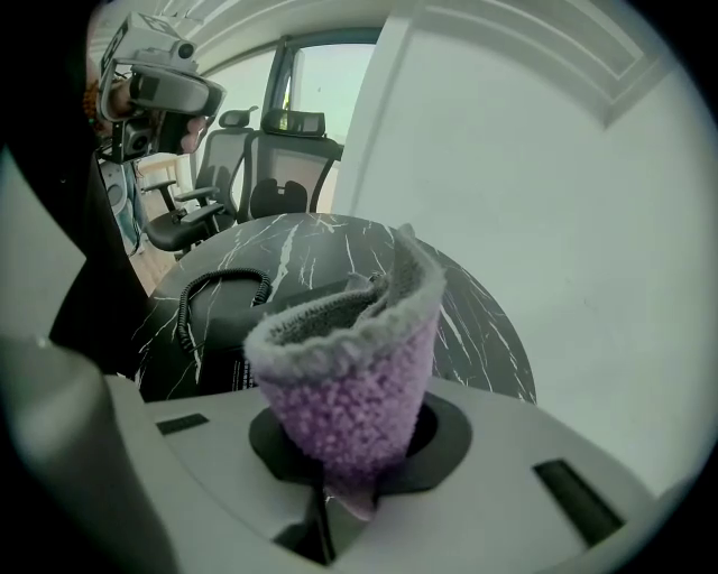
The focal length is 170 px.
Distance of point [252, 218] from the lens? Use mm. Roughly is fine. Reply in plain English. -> Roughly 822 mm.
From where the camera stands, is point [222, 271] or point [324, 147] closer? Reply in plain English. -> Looks like point [222, 271].
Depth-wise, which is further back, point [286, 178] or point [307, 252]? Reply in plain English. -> It's point [286, 178].
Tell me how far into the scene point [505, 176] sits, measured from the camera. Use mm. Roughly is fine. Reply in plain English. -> Its depth is about 481 mm.
